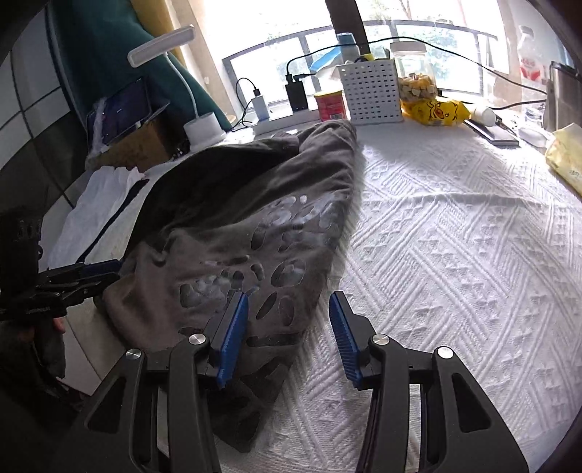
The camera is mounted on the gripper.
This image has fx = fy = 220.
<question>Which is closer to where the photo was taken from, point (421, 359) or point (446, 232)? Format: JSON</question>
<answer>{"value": "point (421, 359)"}</answer>
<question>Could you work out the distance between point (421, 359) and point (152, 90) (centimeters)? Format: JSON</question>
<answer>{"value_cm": 73.7}</answer>
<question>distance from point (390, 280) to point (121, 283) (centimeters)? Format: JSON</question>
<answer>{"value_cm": 22.2}</answer>
